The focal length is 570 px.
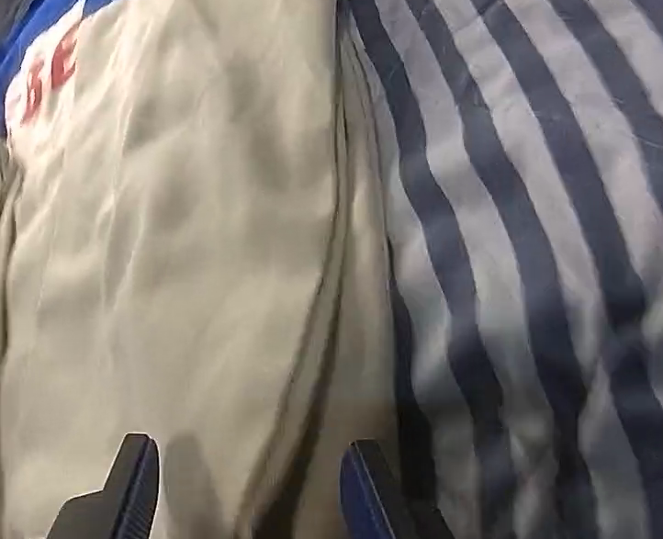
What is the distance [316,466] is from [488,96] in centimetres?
11.3

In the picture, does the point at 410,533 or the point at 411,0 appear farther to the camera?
the point at 411,0

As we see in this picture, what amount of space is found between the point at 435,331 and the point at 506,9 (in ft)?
0.336

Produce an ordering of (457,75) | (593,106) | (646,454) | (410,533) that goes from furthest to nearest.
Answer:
1. (457,75)
2. (593,106)
3. (646,454)
4. (410,533)

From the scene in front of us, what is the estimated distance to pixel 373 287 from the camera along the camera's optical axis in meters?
0.155

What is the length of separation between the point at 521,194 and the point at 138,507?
117 mm

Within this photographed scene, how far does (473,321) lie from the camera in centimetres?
14.2

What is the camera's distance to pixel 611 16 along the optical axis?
13.4cm

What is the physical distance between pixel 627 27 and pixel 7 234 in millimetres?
379

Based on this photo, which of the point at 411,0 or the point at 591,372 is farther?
the point at 411,0

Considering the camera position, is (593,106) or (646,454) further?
(593,106)

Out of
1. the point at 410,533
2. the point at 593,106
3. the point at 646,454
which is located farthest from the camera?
the point at 593,106

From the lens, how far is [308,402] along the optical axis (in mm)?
139

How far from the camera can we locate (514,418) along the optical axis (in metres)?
0.131

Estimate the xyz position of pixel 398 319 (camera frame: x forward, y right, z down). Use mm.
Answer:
(158, 19, 14)

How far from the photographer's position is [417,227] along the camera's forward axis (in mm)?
161

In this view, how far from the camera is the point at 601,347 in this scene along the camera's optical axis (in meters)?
0.119

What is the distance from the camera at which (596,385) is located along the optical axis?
0.118 meters

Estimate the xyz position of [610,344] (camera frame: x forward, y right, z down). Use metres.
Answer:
(0.118, 0.064, 0.016)

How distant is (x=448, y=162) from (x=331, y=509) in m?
0.100

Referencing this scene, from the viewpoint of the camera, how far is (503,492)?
0.421 feet

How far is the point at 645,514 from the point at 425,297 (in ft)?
0.267

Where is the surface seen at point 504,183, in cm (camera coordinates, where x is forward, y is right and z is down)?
(14.5, 4.7, -2.3)
